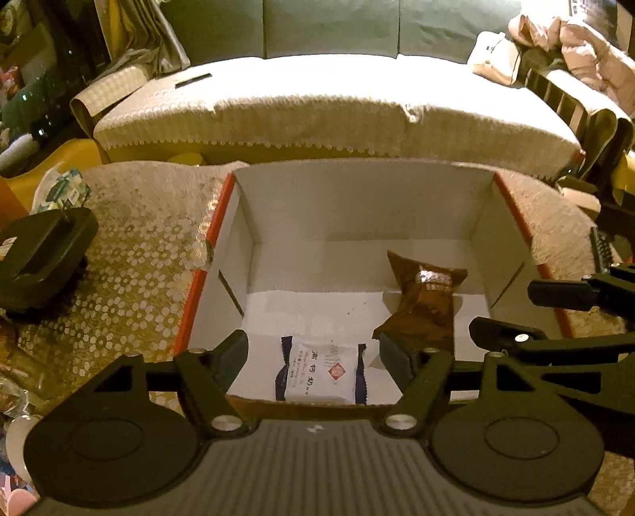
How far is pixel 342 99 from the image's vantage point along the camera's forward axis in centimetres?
78.9

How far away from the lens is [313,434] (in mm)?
56

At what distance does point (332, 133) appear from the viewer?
2.865 feet

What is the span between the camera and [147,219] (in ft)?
1.352

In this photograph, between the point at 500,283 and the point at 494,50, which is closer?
the point at 500,283

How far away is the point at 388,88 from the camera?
817 mm

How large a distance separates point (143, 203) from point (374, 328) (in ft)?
1.374

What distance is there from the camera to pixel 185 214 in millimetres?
408

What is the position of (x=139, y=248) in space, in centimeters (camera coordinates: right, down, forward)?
(-25.2, -2.4, 37.7)

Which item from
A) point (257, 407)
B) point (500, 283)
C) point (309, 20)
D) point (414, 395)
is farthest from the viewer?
point (309, 20)

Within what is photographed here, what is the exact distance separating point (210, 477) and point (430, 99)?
38.57 inches

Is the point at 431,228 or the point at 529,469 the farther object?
the point at 431,228

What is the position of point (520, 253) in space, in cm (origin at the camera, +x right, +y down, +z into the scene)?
(18.5, -1.1, 22.1)

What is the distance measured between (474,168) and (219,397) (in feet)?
0.982

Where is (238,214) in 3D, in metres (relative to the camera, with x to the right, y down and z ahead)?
(-0.077, -0.051, 0.291)

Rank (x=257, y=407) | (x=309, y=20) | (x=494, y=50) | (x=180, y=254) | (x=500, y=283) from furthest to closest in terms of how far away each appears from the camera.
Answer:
(x=309, y=20) → (x=494, y=50) → (x=180, y=254) → (x=500, y=283) → (x=257, y=407)

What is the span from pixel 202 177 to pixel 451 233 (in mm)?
393

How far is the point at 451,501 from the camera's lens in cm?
3.5

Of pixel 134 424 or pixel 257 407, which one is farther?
pixel 257 407

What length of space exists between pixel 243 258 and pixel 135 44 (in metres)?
1.664

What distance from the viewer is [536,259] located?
19.9 centimetres

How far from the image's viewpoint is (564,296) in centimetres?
13.0

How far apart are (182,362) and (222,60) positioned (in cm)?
160.3
